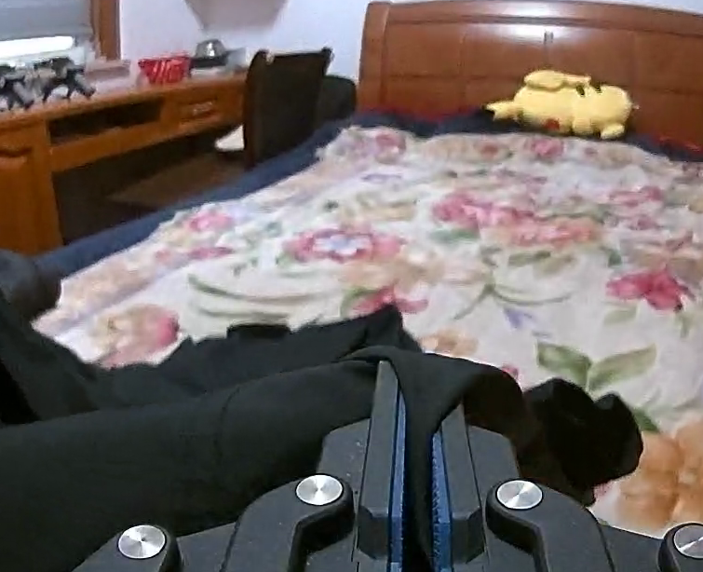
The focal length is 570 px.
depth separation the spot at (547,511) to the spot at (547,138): 5.4 ft
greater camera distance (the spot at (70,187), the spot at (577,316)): the spot at (70,187)
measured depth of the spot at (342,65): 7.6 ft
